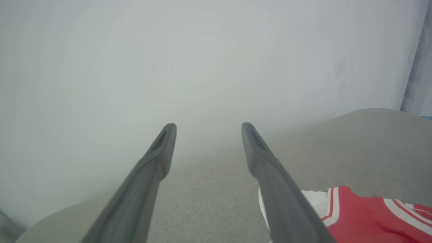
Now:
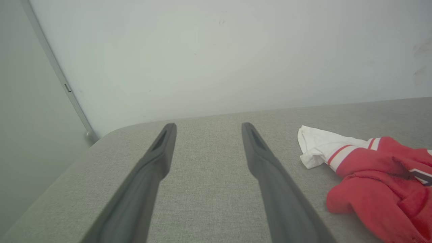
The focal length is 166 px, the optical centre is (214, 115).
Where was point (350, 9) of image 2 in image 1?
[279, 46]
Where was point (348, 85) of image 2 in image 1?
[290, 112]
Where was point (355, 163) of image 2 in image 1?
out of view
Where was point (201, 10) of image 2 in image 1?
[130, 57]
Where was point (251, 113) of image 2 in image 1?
[205, 170]
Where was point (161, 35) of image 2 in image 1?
[82, 88]
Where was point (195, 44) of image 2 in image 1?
[128, 93]
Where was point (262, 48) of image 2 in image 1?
[205, 89]
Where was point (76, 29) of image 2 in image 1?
out of view
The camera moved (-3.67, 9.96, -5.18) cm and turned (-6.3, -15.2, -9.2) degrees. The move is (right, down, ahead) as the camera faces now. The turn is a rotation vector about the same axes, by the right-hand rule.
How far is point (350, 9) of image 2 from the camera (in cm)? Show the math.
In image 1: (279, 46)
Lens distortion: too large to triangulate
Depth by eye ≈ 51.8 cm
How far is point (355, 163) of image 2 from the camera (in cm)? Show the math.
In image 1: out of view, so can't triangulate
Depth by eye ≈ 20.5 cm
